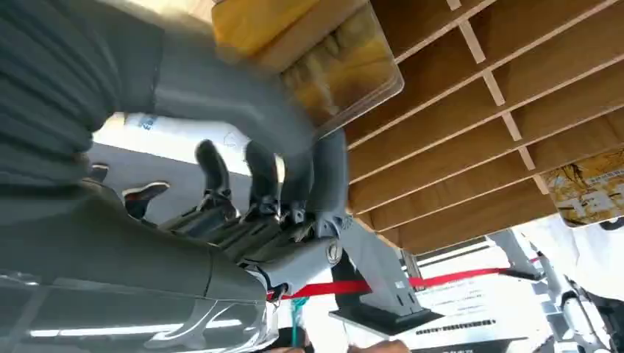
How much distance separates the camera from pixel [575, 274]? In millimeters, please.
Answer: 786 millimeters
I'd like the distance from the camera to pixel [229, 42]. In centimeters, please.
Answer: 16.0 centimeters
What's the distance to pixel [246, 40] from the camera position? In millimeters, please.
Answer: 151 millimeters
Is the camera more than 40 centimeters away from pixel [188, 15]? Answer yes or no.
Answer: no
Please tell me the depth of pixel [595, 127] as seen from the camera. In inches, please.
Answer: 6.3 inches
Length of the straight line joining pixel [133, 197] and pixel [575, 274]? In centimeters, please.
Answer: 193.3 centimeters
